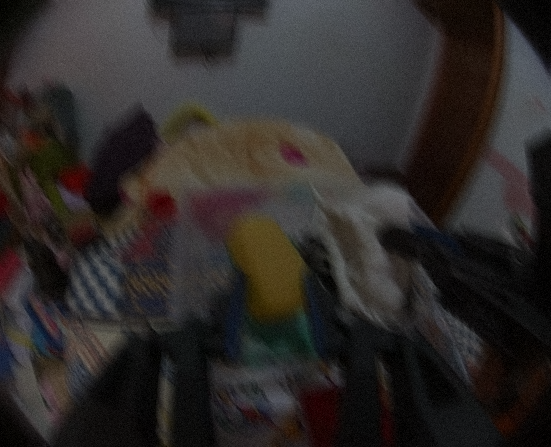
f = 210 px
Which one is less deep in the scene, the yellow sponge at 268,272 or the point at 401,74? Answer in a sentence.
Of the yellow sponge at 268,272 and the point at 401,74, the lower depth value goes to the yellow sponge at 268,272.

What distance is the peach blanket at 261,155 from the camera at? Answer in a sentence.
The peach blanket at 261,155 has a depth from the camera of 650mm.

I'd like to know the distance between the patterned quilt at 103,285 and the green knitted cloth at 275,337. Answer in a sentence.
The distance from the patterned quilt at 103,285 to the green knitted cloth at 275,337 is 191mm.

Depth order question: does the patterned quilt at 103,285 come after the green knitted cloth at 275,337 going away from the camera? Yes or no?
Yes

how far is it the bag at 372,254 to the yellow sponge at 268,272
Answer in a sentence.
The estimated distance from the yellow sponge at 268,272 to the bag at 372,254 is 74mm.

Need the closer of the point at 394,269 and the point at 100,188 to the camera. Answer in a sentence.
Looking at the point at 394,269 and the point at 100,188, the camera sits closer to the point at 394,269.

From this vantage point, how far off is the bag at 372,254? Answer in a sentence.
The distance from the camera to the bag at 372,254 is 135mm.

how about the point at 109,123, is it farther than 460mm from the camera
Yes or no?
Yes

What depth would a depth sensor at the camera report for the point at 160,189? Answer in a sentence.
The scene depth at the point at 160,189 is 501mm.

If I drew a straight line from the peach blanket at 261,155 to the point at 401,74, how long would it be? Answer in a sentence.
Measured point to point, the peach blanket at 261,155 and the point at 401,74 are 1797mm apart.

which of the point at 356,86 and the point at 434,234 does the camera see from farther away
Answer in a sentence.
Comparing the point at 434,234 and the point at 356,86, the more distant object is the point at 356,86.

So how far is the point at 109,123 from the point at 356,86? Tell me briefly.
Straight-line distance, the point at 109,123 to the point at 356,86: 1889mm.

